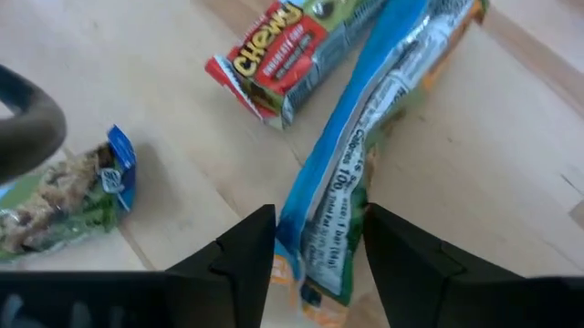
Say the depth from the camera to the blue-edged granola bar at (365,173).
Roughly 9.4 cm from the viewpoint.
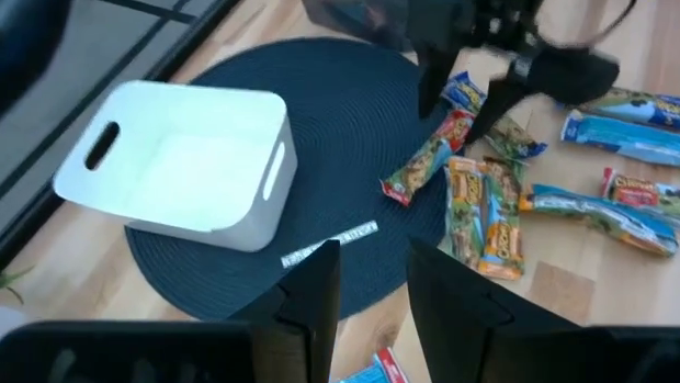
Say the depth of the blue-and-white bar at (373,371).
Roughly 27.5 cm from the viewpoint.
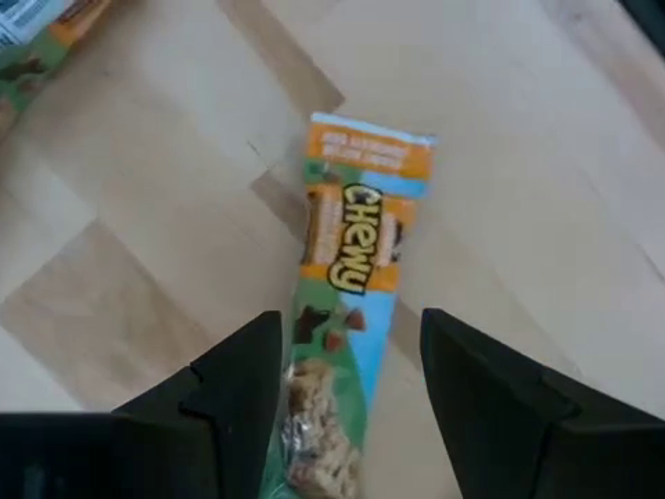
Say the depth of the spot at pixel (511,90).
Roughly 16.2 cm from the viewpoint.
